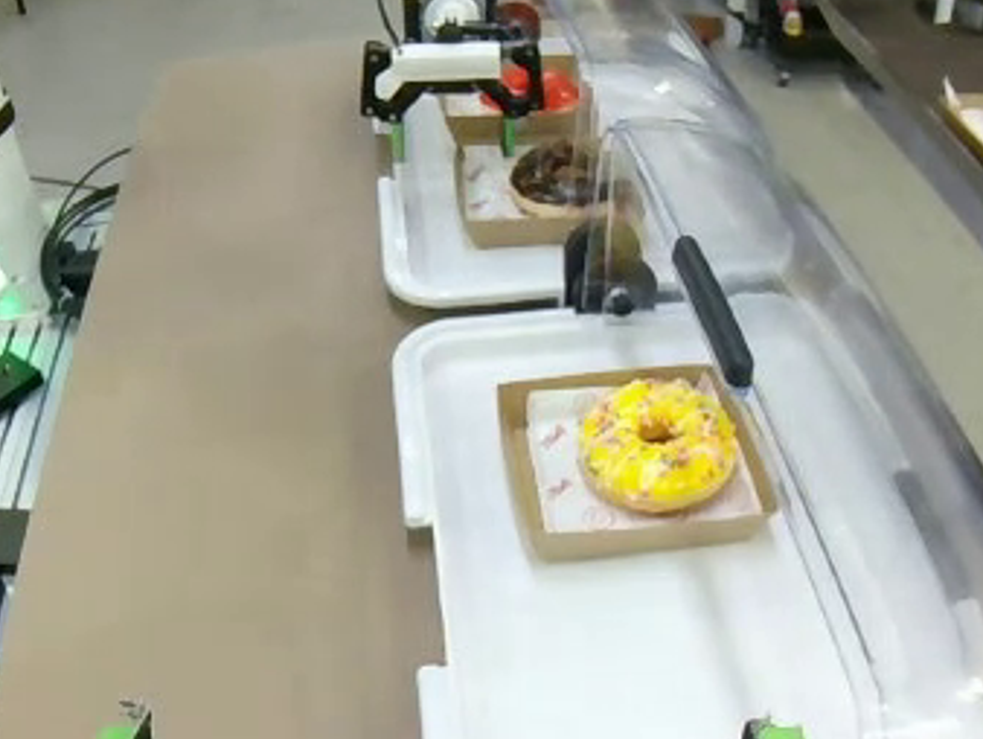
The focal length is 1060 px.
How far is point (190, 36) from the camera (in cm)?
328.8
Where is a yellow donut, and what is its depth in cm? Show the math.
Location: (661, 452)
Opposite edges: (580, 446), (737, 446)
Apparent size = 737 - 580 = 157 px
Actual size ~ 9.3 cm
Distance from the camera = focal length * actual size / apparent size = 1060 * 9.3 / 157 = 62.8 cm
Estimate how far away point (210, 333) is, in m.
0.774
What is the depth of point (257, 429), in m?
0.693
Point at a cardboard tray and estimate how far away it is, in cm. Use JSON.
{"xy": [647, 530], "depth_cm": 57.2}
